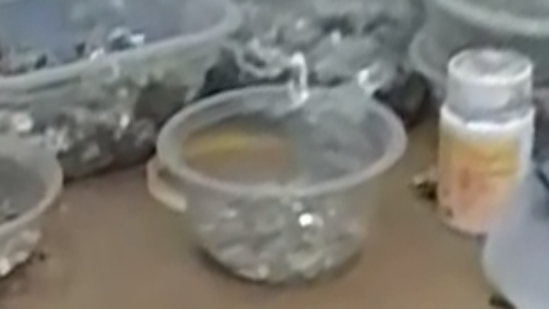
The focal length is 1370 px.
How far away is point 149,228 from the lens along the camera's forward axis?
0.711m

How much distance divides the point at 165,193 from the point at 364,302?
0.169 m

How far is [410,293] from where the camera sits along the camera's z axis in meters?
0.644

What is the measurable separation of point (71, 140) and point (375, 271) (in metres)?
0.184

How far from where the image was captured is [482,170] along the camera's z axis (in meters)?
0.675

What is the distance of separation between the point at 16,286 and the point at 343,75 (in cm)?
24.8

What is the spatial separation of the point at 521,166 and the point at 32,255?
241mm

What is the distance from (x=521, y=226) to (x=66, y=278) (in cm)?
22.4

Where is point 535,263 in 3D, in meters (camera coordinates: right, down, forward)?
(0.121, 0.051, 0.649)

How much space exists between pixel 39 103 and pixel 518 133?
0.251 meters

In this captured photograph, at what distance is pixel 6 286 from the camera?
65.1 cm

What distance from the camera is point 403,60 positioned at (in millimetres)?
785

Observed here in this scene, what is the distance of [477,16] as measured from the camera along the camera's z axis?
28.15 inches

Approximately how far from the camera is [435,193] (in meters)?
0.710

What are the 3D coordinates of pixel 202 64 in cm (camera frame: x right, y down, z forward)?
(-4.1, -5.0, 77.3)

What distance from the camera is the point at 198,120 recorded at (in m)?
0.712

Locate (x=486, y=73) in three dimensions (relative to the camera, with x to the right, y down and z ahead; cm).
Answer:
(9.9, -3.8, 65.9)

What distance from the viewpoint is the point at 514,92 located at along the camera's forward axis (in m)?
0.660
